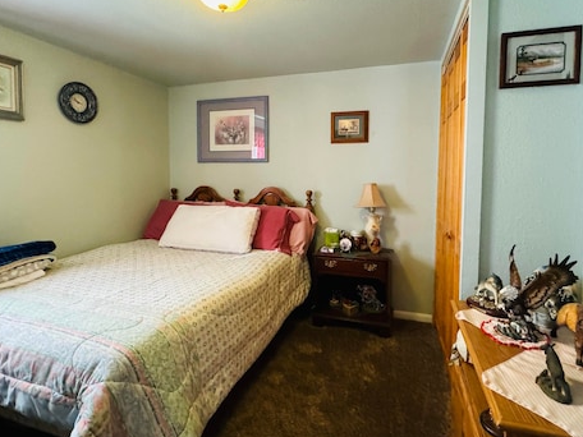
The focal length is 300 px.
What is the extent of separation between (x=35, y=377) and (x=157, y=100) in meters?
2.72

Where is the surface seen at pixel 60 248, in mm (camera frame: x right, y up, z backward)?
(-1775, -209, -2418)

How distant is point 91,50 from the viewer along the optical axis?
2.27m

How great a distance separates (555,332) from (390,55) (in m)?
2.11

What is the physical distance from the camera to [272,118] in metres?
2.91

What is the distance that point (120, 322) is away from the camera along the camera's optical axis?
4.28 ft

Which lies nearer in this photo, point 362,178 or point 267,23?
point 267,23

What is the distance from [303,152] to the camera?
2871 millimetres

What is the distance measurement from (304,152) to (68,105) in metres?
1.96

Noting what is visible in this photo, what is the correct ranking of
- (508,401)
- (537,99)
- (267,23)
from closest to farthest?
1. (508,401)
2. (537,99)
3. (267,23)

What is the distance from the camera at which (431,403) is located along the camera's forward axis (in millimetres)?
1798

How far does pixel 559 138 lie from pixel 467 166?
1.25ft

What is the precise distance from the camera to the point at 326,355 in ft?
7.36

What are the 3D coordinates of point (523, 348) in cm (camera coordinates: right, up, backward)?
(73, -40, -98)

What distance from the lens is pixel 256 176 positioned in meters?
3.07

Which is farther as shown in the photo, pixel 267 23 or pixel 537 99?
pixel 267 23

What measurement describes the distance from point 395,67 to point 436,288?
1903mm

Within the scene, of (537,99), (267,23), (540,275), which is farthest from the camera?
(267,23)

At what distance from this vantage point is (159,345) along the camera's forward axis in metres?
1.24

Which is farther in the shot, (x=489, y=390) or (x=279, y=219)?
(x=279, y=219)

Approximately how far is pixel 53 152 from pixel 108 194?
55 centimetres

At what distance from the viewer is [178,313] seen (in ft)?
4.63

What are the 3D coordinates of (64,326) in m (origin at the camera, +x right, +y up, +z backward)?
(-0.89, -0.41, -1.26)
